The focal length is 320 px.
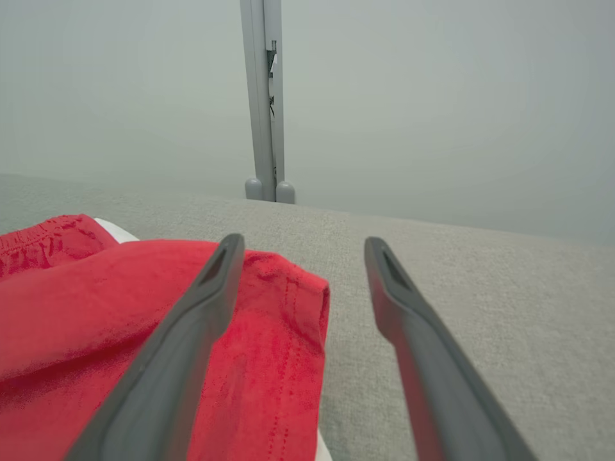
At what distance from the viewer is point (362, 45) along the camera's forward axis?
0.48 metres

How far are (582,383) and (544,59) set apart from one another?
458 mm

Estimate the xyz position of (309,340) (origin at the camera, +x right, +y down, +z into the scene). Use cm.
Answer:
(0.1, 5.1, 14.5)

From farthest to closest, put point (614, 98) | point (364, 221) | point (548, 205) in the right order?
1. point (548, 205)
2. point (614, 98)
3. point (364, 221)

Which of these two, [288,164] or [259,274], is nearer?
[259,274]

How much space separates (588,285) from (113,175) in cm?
88.6

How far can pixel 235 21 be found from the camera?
503 millimetres

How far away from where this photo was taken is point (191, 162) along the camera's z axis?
679 mm

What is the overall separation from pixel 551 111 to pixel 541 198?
15.2 cm

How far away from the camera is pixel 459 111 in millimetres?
499

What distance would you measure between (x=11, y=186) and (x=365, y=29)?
0.54 meters

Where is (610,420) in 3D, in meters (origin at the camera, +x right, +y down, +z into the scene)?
(0.165, 0.104, 0.161)

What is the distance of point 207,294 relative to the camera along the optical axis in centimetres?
8.1

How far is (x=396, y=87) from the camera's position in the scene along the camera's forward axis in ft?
1.65

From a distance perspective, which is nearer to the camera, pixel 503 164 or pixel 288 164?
pixel 503 164

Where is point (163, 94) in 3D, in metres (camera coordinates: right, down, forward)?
(-0.284, -0.268, 0.604)

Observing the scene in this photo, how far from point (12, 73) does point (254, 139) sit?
0.57 m

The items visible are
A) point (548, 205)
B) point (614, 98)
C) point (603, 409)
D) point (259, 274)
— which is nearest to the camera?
point (259, 274)

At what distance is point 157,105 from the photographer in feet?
2.03

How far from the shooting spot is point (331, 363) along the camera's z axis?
0.18 metres

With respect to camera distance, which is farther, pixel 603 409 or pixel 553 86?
pixel 553 86

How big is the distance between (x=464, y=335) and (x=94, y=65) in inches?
30.31

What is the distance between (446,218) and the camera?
0.61 m
